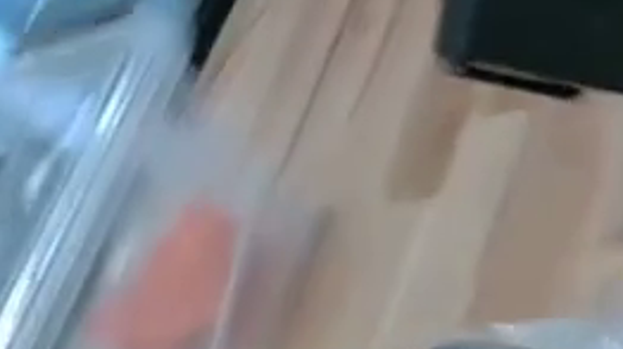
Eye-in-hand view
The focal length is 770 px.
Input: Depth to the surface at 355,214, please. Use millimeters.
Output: The distance between the lens and the surface at 355,214 is 445 mm.
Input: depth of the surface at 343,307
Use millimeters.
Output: The distance from the camera to the surface at 343,307 is 410 mm.
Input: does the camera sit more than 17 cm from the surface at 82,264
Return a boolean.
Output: true
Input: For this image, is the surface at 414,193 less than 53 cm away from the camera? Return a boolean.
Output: true
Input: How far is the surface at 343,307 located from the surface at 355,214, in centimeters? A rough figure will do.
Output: Measured point to point, the surface at 343,307 and the surface at 355,214 are 6 cm apart.
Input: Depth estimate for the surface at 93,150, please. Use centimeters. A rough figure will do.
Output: The distance between the lens and the surface at 93,150 is 32 cm.
